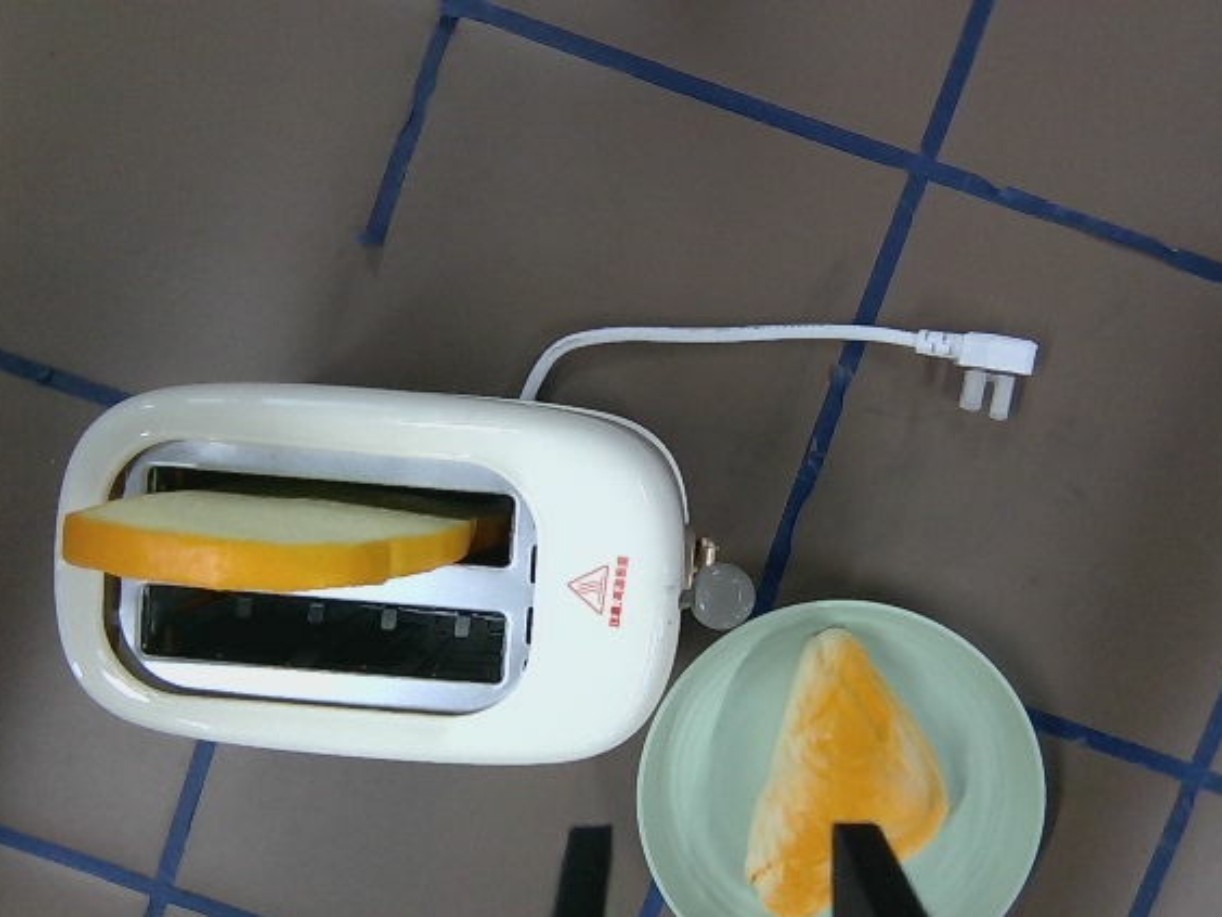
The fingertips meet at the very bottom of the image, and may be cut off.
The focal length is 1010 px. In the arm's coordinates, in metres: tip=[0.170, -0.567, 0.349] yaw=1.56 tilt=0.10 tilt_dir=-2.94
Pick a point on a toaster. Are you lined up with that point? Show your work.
Toaster: pixel (525, 651)
Going straight down, the gripper lands at: (689, 627)
Gap right in the picture ~ -0.059 m
Gap up in the picture ~ 0.010 m, after correcting for the viewing angle (in raw pixels, the point is below the landing spot)
Picture right, in the arm's axes = (cos(yaw), sin(yaw)) = (cos(1.56), sin(1.56)) = (0.011, 1.000)
Picture up, in the arm's axes = (-sin(yaw), cos(yaw)) = (-1.000, 0.011)
Move = gap right * picture right + gap up * picture up = -0.059 * (0.011, 1.000) + 0.010 * (-1.000, 0.011) = (-0.011, -0.059) m
Target = tip + move = (0.170, -0.567) + (-0.011, -0.059) = (0.159, -0.626) m
Length of the move = sqrt((-0.011)**2 + (-0.059)**2) = 0.060 m
Lined up (within 0.02 m)? 0.060 >= 0.02, so no
